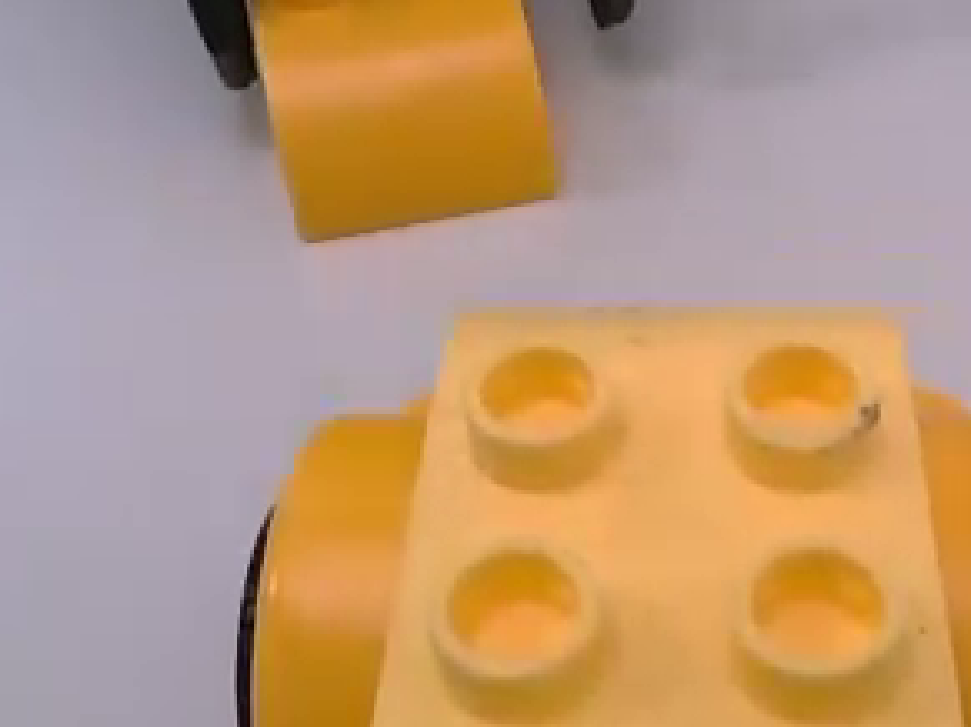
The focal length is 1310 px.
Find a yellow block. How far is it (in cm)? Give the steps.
Location: (388, 21)
Edge pixels: (260, 73), (526, 20)
Size in pixels = sqrt((526 - 260)^2 + (73 - 20)^2) = 271 px
Physical size ≈ 3.1 cm
Distance = focal length * physical size / size in pixels = 1310 * 3.1 / 271 = 15.0 cm
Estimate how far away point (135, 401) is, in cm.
14.4
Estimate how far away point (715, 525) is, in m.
0.080
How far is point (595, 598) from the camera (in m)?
0.074
